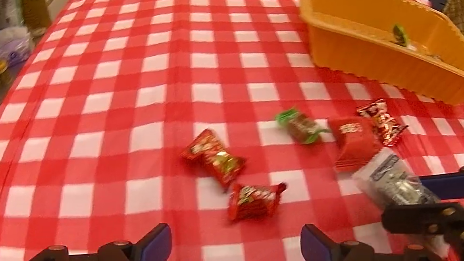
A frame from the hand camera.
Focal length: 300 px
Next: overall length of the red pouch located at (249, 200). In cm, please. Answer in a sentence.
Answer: The span of the red pouch located at (249, 200) along its longest direction is 3.4 cm.
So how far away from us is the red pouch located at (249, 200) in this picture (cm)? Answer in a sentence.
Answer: The range from the camera to the red pouch located at (249, 200) is 19.8 cm.
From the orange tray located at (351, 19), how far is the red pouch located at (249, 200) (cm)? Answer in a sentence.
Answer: The real-world distance between the orange tray located at (351, 19) and the red pouch located at (249, 200) is approximately 37.1 cm.
